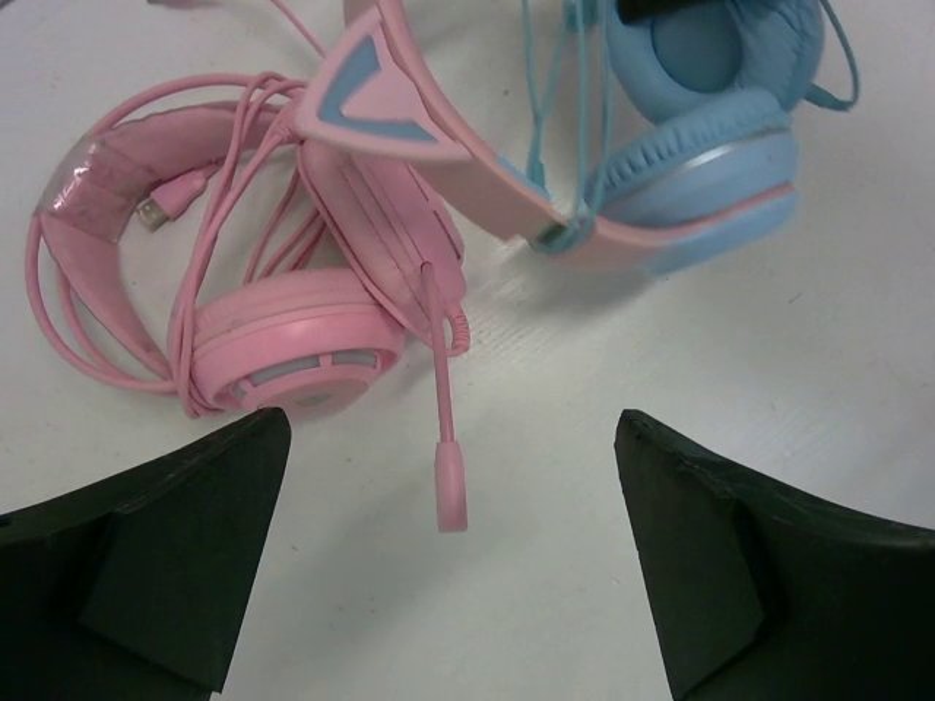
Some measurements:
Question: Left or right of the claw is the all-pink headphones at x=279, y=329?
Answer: left

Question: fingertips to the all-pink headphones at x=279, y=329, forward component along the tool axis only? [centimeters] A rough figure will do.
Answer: ~8 cm

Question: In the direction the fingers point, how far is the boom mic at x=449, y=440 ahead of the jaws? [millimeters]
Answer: ~23 mm

